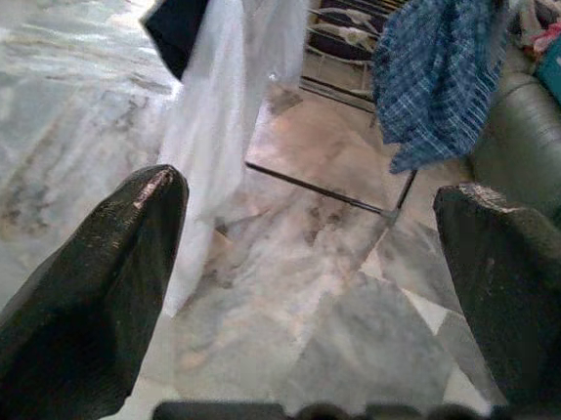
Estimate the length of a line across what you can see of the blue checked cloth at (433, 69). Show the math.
Actual span: about 19.6 cm
Edges: (374, 54), (495, 86)
Span in pixels = sqrt((495 - 374)^2 + (86 - 54)^2) = 125 px
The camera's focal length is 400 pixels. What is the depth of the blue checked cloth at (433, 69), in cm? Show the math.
Depth = focal length * actual span / span in pixels = 400 * 19.6 / 125 = 62.7 cm
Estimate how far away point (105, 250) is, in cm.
6.3
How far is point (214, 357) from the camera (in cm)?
82.5
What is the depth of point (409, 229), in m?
1.291
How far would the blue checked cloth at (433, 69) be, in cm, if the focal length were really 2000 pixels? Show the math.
Depth = focal length * actual span / span in pixels = 2000 * 19.6 / 125 = 313.6 cm
